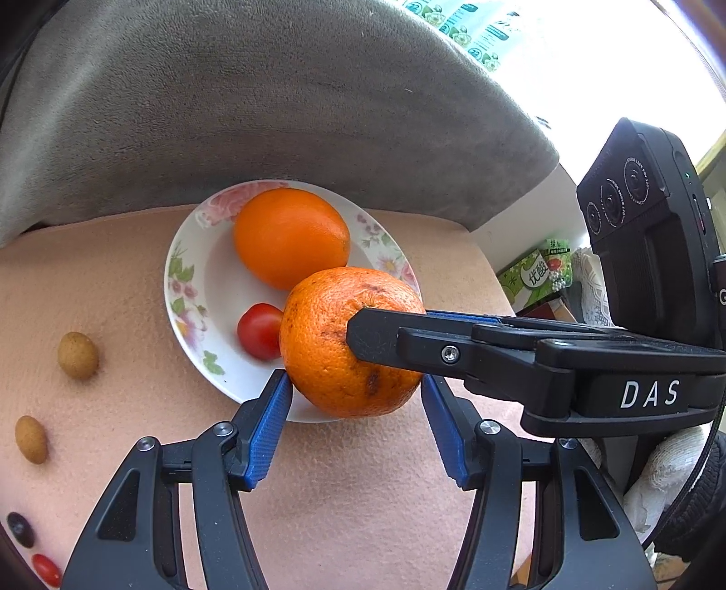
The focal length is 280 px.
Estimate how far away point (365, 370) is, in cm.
10.3
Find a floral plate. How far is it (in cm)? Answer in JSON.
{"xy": [191, 291], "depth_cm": 13.8}
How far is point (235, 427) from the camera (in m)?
0.074
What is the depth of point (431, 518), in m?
0.155
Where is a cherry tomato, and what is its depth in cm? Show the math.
Position in the image: (259, 331)
Endpoints: (257, 360), (260, 303)
Span in pixels = √((260 - 257)² + (360 - 303)²) = 57 px
Actual span ≈ 3.2 cm
Distance from the camera = focal length · actual span / span in pixels = 280 · 3.2 / 57 = 15.7 cm
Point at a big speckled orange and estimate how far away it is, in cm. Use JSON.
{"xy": [331, 345], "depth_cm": 10.6}
